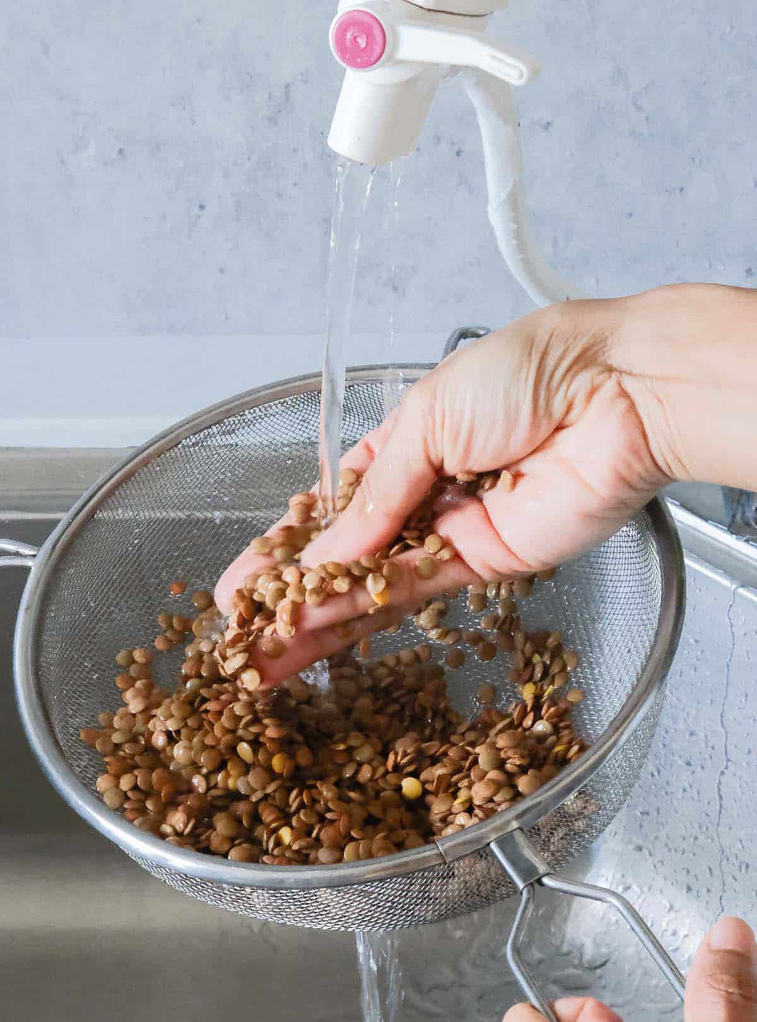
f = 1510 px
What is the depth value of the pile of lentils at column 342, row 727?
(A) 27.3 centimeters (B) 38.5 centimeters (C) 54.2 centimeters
C
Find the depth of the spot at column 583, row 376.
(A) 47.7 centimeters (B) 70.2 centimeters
A
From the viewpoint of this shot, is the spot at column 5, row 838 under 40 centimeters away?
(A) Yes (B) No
B
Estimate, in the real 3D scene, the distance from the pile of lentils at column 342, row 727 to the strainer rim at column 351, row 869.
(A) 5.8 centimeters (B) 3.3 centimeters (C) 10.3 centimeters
C
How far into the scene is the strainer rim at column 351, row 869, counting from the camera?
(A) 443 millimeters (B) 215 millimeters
A
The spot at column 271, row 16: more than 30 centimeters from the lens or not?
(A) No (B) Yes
B
